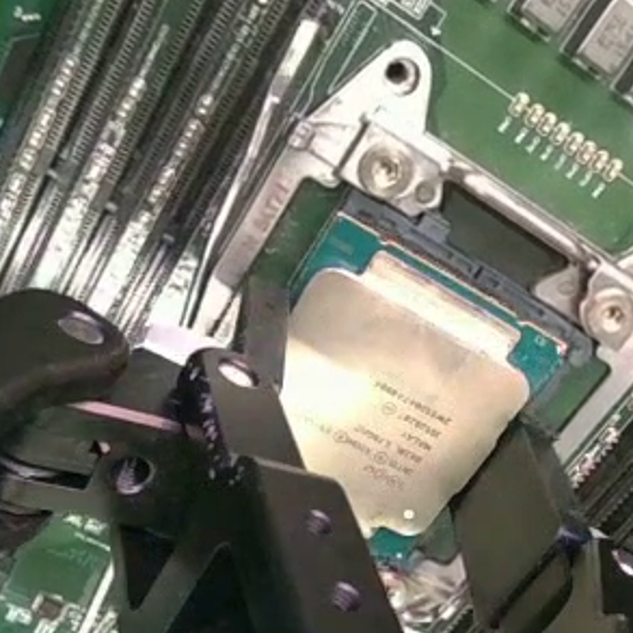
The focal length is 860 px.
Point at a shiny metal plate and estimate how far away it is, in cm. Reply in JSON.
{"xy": [405, 392], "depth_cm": 14.4}
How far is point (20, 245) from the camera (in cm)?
14.3
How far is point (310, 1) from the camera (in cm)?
12.8
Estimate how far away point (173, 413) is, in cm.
10.8
